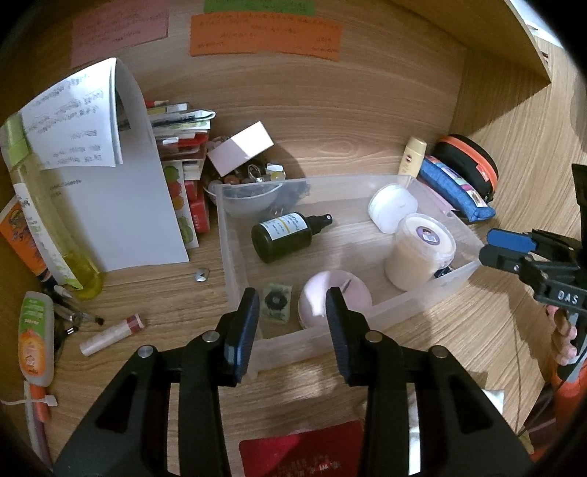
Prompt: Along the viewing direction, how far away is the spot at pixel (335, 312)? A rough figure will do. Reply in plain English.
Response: The spot at pixel (335, 312) sits about 9 centimeters away.

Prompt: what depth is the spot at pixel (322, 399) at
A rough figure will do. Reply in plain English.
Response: About 14 centimeters.

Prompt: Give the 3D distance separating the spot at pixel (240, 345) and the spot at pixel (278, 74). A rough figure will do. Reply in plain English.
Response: I get 31 centimeters.

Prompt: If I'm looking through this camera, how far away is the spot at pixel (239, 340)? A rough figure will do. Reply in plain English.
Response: I'd estimate 7 centimeters.

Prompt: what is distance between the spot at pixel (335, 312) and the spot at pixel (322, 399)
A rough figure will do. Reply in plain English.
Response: Around 11 centimeters.

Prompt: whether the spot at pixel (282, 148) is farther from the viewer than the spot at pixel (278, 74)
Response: yes

